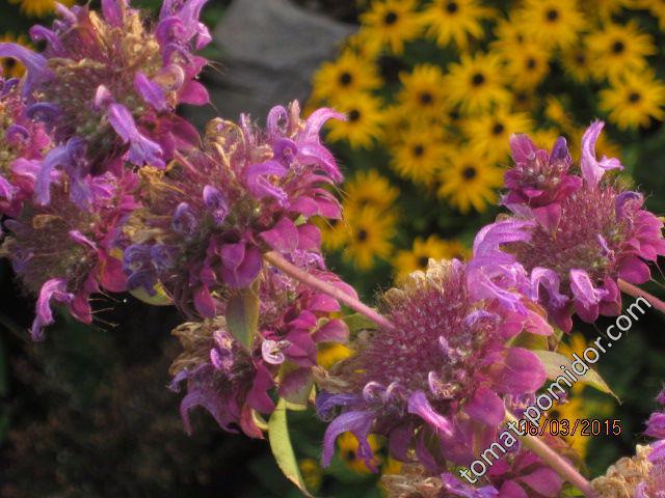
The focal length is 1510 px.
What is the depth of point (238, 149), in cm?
34.7
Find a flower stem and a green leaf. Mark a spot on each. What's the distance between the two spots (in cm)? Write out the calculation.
Flower stem: at (325, 288), depth ≈ 34.1 cm
Green leaf: at (567, 362), depth ≈ 34.8 cm
Offset across the image ≈ 5.8 cm
Depth offset = 34.8 - 34.1 = 0.7 cm
Distance = √(offset across the image² + depth offset²) = √(5.8² + 0.7²) = 5.8 cm
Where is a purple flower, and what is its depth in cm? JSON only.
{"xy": [436, 366], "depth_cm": 34.0}
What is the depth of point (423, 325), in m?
0.345
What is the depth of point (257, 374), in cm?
37.4
